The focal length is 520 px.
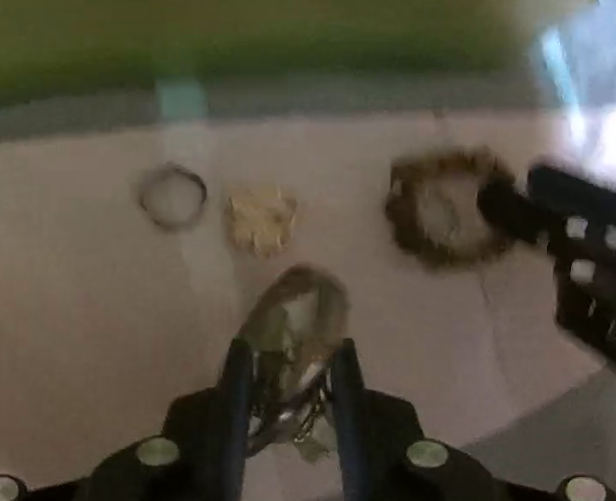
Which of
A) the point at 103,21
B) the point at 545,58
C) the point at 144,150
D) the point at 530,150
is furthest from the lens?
the point at 545,58

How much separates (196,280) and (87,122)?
0.206 feet

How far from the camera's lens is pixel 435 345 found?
193 mm

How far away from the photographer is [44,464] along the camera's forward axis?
133 millimetres

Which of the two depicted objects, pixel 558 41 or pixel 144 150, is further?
pixel 558 41

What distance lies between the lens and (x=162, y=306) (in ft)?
0.515

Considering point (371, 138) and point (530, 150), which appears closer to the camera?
point (371, 138)

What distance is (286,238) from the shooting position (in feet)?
0.580

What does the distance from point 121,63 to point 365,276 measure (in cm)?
10.9

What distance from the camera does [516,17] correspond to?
17.5 cm

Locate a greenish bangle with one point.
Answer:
(302, 311)

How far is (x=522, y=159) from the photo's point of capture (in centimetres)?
23.2

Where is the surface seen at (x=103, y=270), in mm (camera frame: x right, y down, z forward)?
(-62, 7, 151)

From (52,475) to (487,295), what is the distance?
174mm

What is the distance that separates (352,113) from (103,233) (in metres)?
0.103

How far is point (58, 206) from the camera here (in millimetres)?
149

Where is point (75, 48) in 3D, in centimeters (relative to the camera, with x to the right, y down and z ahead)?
(-6.5, -5.6, 12.8)

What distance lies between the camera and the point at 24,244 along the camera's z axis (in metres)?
0.142
